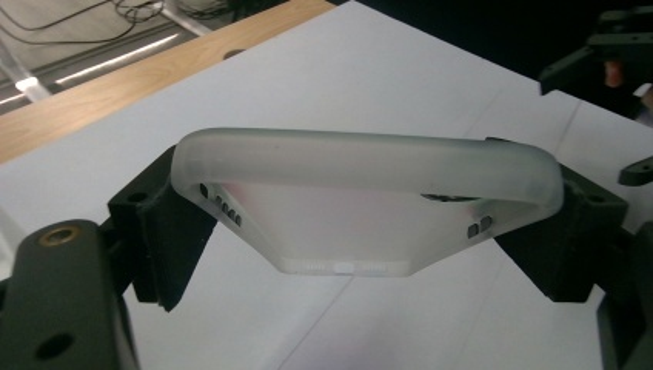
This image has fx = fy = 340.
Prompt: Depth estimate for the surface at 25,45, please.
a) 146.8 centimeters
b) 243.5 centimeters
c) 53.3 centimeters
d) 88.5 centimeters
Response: a) 146.8 centimeters

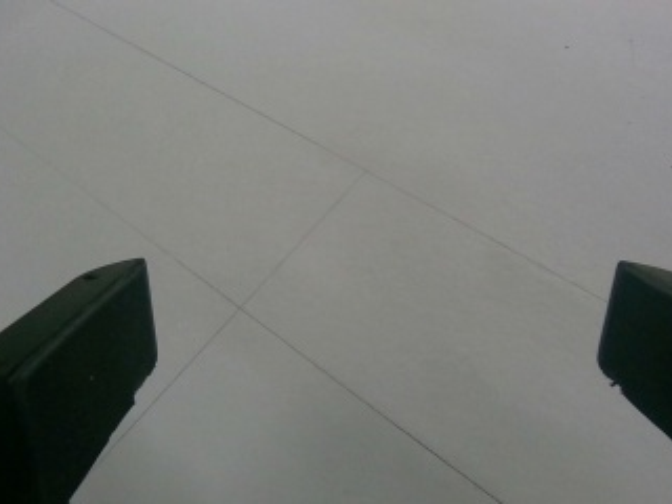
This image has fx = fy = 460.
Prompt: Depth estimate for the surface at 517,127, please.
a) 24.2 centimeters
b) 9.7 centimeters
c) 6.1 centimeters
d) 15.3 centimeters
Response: a) 24.2 centimeters

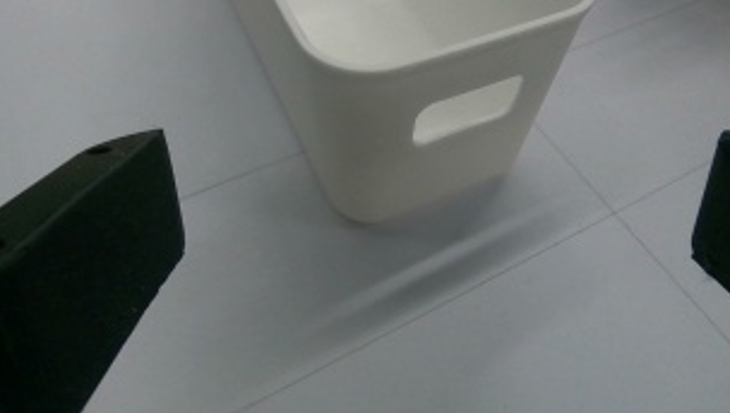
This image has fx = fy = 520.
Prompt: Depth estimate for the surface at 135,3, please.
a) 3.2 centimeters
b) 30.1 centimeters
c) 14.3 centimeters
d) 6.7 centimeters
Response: b) 30.1 centimeters

